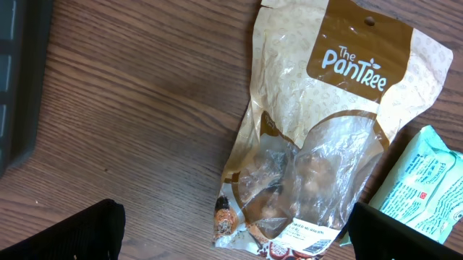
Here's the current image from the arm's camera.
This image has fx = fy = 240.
In the plane perpendicular to the gripper's axis, the tool must move to align with the brown snack bag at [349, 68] by 8 cm right and 4 cm up.
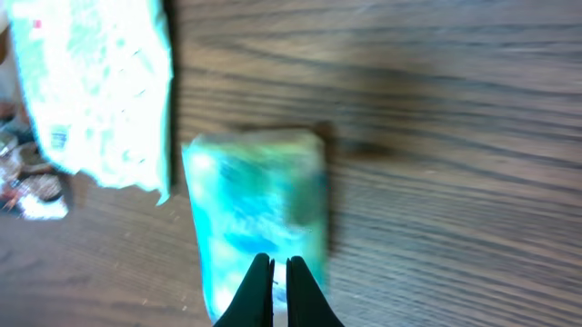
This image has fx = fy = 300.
In the plane perpendicular to the gripper's axis, the tool must move to align with the Pantree snack bag at [92, 44] by 9 cm left and 7 cm up.
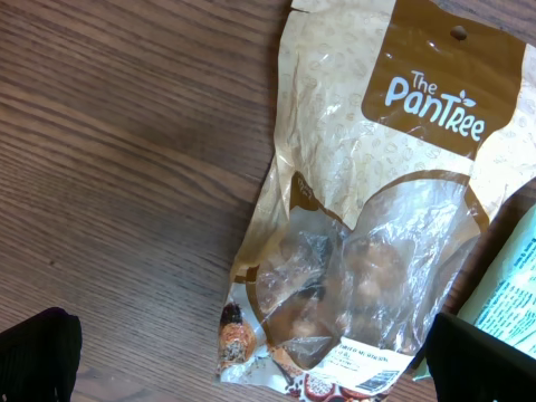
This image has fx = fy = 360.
In the plane perpendicular to the gripper's axis, the tool must move to align with the brown snack bag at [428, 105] by 8 cm right and 4 cm up.
